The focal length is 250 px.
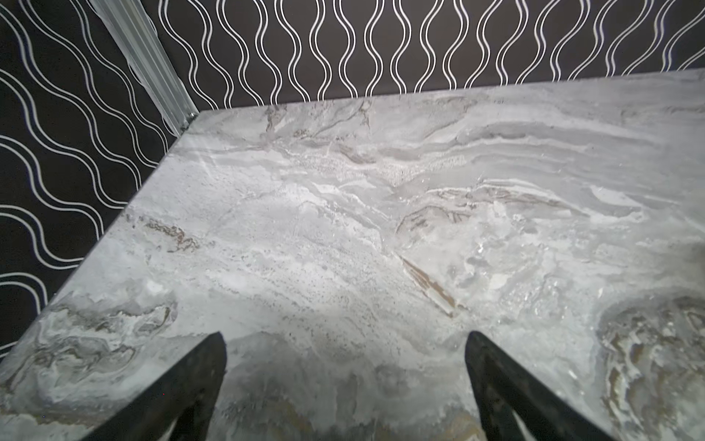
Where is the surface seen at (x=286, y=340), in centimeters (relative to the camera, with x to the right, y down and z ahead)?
(-4.0, 7.7, 15.8)

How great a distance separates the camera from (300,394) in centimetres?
13.9

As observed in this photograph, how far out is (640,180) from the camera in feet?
0.73

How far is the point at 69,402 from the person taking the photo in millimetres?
145

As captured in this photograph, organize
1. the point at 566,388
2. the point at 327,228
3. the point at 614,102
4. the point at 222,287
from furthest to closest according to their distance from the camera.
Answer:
the point at 614,102 > the point at 327,228 > the point at 222,287 > the point at 566,388

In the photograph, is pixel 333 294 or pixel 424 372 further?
pixel 333 294

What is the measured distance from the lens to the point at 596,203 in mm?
209

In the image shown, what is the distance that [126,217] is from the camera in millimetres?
243

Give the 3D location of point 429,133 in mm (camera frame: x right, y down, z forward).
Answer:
(97, -88, 299)

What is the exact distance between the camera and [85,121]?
0.28 meters

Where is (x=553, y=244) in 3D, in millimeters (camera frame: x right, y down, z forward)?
(156, 24, 187)

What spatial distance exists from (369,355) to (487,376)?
8.0 cm

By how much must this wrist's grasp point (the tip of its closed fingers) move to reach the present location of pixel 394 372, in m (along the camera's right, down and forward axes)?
(0.027, 0.036, 0.048)

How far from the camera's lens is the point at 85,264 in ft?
0.69

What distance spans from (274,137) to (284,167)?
6.4 centimetres

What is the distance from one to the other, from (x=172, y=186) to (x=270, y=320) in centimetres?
19.9

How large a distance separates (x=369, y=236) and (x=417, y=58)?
30.9 cm

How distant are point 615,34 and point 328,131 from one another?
44.2 centimetres

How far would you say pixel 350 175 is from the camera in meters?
0.26

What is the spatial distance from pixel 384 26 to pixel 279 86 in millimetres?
182

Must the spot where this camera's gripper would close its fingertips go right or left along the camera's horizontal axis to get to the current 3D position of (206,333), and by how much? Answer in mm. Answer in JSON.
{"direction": "left", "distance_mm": 95}

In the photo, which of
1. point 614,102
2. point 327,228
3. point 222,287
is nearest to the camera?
point 222,287

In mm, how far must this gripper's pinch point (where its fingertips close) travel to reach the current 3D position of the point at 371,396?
62

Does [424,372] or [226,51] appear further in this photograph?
[226,51]

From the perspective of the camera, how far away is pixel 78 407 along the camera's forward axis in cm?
14.3

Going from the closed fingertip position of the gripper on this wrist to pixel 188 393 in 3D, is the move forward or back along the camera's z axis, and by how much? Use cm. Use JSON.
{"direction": "back", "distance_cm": 2.0}

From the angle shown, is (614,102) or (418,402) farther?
(614,102)
